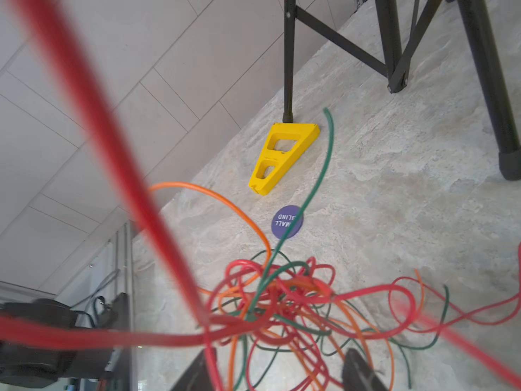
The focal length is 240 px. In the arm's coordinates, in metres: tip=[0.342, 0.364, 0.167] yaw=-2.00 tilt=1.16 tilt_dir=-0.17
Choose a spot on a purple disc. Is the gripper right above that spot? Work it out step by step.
Purple disc: pixel (286, 214)
Where the gripper would land: (367, 385)
Gap right in the picture ≈ -0.071 m
Gap up in the picture ≈ 0.192 m
Picture right, in the arm's axes = (cos(yaw), sin(yaw)) = (cos(-2.00), sin(-2.00)) = (-0.416, -0.909)
Picture up, in the arm's axes = (-sin(yaw), cos(yaw)) = (0.909, -0.416)
Move = gap right × picture right + gap up × picture up = -0.071 × (-0.416, -0.909) + 0.192 × (0.909, -0.416) = (0.204, -0.015) m
Target = tip + move = (0.342, 0.364) + (0.204, -0.015) = (0.546, 0.349) m
Distance to move = √(0.204² + (-0.015)²) = 0.205 m
Lined up (within 0.02 m)? 0.205 ≥ 0.02, so no
